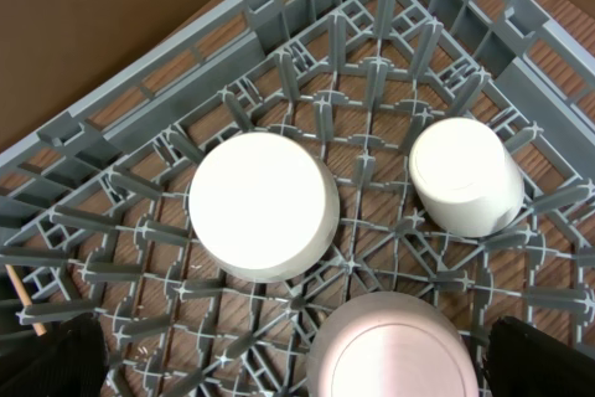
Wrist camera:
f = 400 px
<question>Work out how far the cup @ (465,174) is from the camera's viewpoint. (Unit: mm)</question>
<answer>249</answer>
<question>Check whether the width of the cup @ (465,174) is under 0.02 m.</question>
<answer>no</answer>
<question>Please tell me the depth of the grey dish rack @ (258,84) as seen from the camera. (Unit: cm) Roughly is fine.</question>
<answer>40</answer>
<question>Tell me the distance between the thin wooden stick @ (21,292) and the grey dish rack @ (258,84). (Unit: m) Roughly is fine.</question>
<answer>0.29</answer>
